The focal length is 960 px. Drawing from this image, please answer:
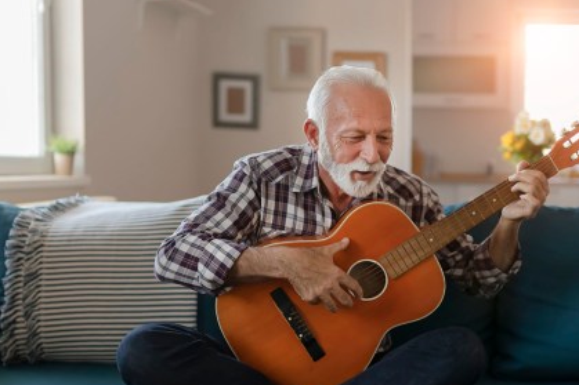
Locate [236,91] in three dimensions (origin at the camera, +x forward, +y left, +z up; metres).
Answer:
(5.68, 0.31, 0.59)

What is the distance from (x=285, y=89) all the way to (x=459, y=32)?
2215 millimetres

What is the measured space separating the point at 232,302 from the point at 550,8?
626 cm

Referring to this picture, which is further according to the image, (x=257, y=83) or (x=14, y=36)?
(x=257, y=83)

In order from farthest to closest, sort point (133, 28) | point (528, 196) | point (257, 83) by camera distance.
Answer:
point (257, 83), point (133, 28), point (528, 196)

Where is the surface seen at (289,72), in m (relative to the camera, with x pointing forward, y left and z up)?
(5.66, 0.00, 0.70)

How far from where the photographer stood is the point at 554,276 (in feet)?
7.06

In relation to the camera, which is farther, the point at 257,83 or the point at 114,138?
the point at 257,83

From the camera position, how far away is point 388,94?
6.76 feet

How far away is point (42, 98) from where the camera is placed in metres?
3.95

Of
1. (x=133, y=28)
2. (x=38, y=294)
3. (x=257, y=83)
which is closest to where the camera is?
(x=38, y=294)

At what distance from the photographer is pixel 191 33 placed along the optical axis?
5.53 meters

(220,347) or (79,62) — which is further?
(79,62)

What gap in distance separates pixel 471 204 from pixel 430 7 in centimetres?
557

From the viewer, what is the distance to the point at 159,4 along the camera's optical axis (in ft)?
16.1

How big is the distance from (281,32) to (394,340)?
370 centimetres

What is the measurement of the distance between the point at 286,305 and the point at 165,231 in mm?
512

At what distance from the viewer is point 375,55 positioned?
5.62m

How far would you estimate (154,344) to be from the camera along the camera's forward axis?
72.9 inches

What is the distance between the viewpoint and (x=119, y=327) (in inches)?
88.8

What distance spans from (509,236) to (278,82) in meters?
3.78

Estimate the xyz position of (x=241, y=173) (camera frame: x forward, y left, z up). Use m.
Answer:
(2.05, 0.10, 0.04)

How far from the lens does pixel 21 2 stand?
3828 millimetres
